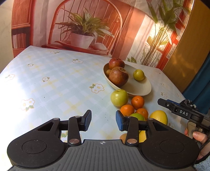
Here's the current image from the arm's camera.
* **camera-nearest of the spot at column 94, row 110 and the spot at column 145, row 105:** spot at column 94, row 110
* **closer: the worktop at column 52, row 78 or the spot at column 92, row 51:** worktop at column 52, row 78
* **the spot at column 143, row 19 distance to camera (millimeters):** 463
* **distance from camera to the spot at column 96, row 6 (millimeters):** 392
